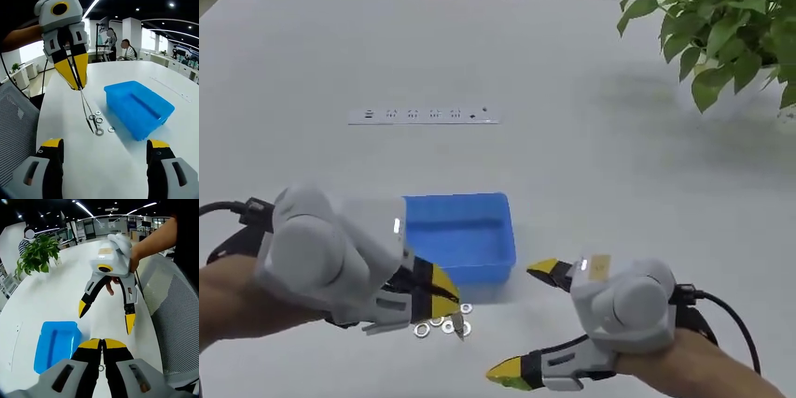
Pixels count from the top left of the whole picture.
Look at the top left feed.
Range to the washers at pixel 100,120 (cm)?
21.3 cm
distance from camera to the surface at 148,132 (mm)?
122 mm
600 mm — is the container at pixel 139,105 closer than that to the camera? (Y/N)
Y
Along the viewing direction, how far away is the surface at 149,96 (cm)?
22.8 cm
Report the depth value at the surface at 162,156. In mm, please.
52 mm
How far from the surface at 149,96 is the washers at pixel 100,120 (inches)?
6.2 in
